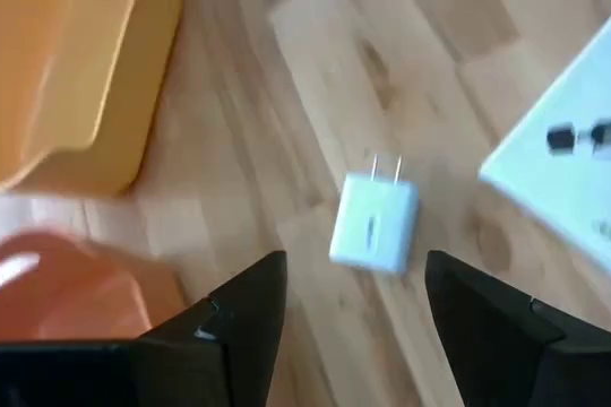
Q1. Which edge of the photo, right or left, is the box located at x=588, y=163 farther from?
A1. left

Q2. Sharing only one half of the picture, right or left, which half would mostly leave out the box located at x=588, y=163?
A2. left

